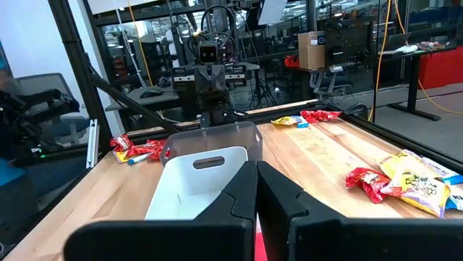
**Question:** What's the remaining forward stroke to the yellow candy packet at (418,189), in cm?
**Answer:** Approximately 19.2 centimetres

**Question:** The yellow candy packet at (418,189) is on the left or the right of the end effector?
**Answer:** Right

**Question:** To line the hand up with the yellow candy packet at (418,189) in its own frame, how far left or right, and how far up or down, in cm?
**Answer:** 25.6 centimetres right; 14.5 centimetres down

